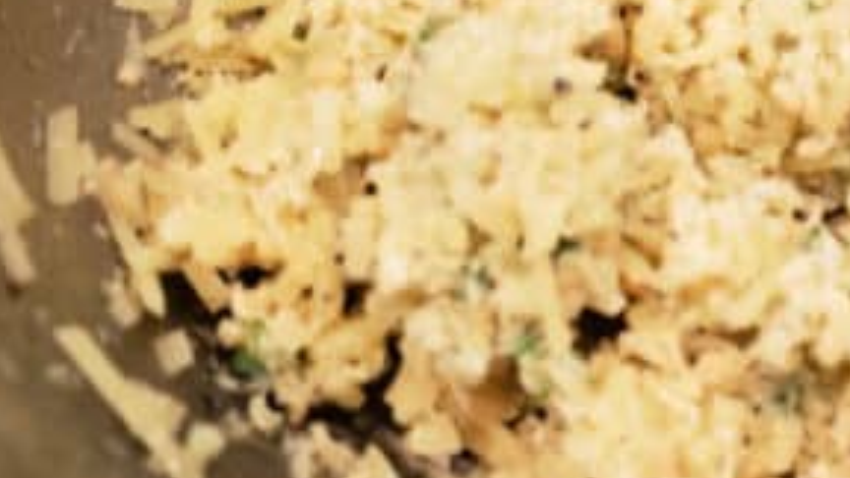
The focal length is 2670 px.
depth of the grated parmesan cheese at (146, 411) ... 0.24m
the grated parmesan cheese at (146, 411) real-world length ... 0.02m
